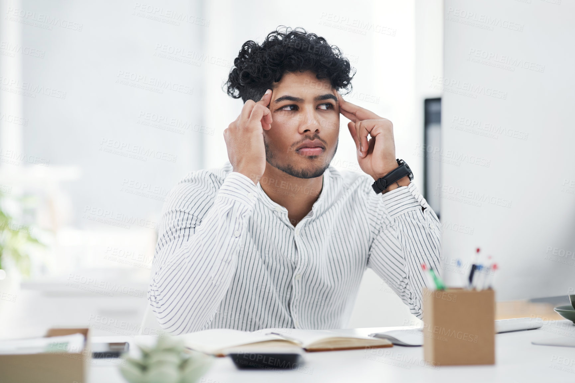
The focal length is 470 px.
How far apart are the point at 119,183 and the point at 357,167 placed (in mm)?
1741

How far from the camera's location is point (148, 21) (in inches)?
137

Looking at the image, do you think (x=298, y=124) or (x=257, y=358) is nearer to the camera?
(x=257, y=358)

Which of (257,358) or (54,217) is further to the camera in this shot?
(54,217)

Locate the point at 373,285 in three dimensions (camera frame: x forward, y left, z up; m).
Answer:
(1.60, -0.29, -0.32)

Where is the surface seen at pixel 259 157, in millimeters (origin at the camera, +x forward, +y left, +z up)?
(1139, 67, 82)

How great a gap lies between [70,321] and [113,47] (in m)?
1.96

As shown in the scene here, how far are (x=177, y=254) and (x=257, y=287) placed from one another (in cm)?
26

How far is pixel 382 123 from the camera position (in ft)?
4.02

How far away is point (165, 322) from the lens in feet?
3.42

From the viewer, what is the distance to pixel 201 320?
3.51ft

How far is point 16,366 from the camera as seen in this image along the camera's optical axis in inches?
19.3

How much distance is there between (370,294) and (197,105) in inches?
95.5

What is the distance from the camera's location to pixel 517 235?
2.36 feet

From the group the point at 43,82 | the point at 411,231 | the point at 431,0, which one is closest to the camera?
the point at 411,231

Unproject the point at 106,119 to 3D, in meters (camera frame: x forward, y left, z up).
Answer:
(3.40, 1.31, 0.52)

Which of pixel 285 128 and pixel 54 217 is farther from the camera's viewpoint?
pixel 54 217

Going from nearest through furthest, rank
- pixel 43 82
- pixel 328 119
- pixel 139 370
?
1. pixel 139 370
2. pixel 328 119
3. pixel 43 82

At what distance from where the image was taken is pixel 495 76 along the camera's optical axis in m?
0.70

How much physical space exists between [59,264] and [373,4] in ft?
8.94

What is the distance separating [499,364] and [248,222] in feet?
2.47

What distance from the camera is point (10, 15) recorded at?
10.9 ft

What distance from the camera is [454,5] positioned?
2.21 feet
